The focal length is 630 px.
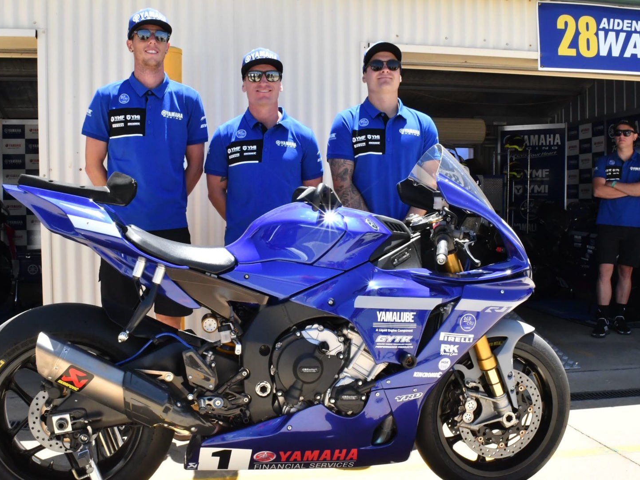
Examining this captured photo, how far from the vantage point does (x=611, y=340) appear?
5.71 meters

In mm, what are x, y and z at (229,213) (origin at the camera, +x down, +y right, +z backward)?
(-144, -485, -3354)

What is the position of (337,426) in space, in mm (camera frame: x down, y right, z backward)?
(695, 65, -2341)

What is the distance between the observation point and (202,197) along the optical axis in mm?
4415

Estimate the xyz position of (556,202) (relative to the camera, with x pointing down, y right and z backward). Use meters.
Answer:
(-0.49, 3.10, -8.36)

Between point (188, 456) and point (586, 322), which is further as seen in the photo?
point (586, 322)

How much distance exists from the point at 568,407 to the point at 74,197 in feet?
7.05

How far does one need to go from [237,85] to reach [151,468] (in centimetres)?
285

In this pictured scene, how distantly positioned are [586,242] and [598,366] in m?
3.04

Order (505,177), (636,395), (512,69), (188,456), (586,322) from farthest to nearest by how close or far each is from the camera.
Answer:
(505,177) > (586,322) > (512,69) > (636,395) > (188,456)

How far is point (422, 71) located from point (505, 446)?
236 inches

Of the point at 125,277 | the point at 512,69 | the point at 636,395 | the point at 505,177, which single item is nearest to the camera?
the point at 125,277

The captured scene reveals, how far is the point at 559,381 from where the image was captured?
264 cm

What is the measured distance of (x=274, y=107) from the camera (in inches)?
131

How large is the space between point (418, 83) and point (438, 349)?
6.43m

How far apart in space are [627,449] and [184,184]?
267 cm

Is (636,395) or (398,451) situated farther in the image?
(636,395)

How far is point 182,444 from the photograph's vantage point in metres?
3.25

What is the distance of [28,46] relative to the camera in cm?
441

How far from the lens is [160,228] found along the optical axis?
314cm

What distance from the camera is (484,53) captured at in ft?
16.1

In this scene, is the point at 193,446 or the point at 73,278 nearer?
the point at 193,446

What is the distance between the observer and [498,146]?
1117 centimetres
